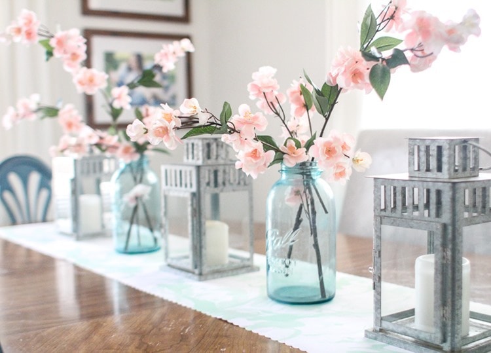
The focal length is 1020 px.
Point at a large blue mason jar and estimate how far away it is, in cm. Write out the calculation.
Location: (301, 236)
Edges: (300, 163), (301, 303)
Size in the image = √((301 − 300)² + (303 − 163)²) = 140 px
Physical size ≈ 23.1 cm
Depth = focal length × physical size ÷ size in the image = 1020 × 23.1 ÷ 140 = 168.3 cm
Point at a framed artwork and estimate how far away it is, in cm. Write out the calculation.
Location: (129, 67)
Edges: (86, 65), (190, 74)
Size in the image = √((190 − 86)² + (74 − 65)²) = 104 px
Physical size ≈ 39.8 cm
Depth = focal length × physical size ÷ size in the image = 1020 × 39.8 ÷ 104 = 390.3 cm
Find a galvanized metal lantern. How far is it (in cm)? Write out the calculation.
Location: (207, 212)
Edges: (201, 137), (213, 278)
Size in the image = √((213 − 201)² + (278 − 137)²) = 142 px
Physical size ≈ 26.8 cm
Depth = focal length × physical size ÷ size in the image = 1020 × 26.8 ÷ 142 = 192.5 cm
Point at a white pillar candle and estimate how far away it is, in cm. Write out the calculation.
Location: (429, 293)
Edges: (430, 254), (433, 330)
Size in the image = √((433 − 430)² + (330 − 254)²) = 76 px
Physical size ≈ 10.7 cm
Depth = focal length × physical size ÷ size in the image = 1020 × 10.7 ÷ 76 = 143.6 cm
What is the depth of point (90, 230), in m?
2.44
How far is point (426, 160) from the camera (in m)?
1.44
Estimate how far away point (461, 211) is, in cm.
140.4
